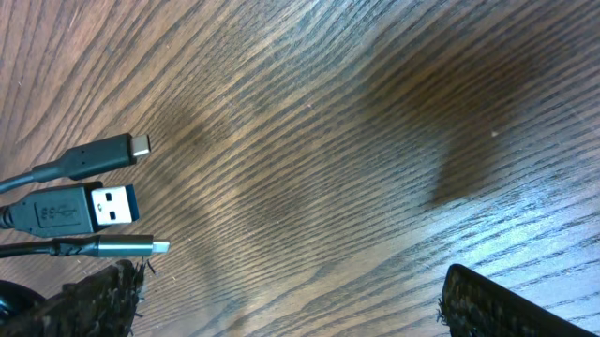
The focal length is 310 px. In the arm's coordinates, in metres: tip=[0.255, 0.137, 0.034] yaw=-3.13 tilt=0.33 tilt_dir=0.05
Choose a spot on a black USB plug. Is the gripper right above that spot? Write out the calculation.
Black USB plug: at (63, 211)
Where the gripper would land: (331, 206)
Offset right in the image ≈ -0.098 m
Offset up in the image ≈ 0.005 m
Image right, in the arm's axes = (cos(yaw), sin(yaw)) = (cos(-3.13), sin(-3.13)) = (-1.000, -0.012)
Image up, in the arm's axes = (-sin(yaw), cos(yaw)) = (0.012, -1.000)
Move = offset right · image right + offset up · image up = -0.098 · (-1.000, -0.012) + 0.005 · (0.012, -1.000) = (0.098, -0.004) m
New position = tip + move = (0.255, 0.137) + (0.098, -0.004) = (0.353, 0.133) m
Length of the move = √(0.098² + (-0.004)²) = 0.098 m
Lined up (within 0.02 m)? 0.098 ≥ 0.02, so no
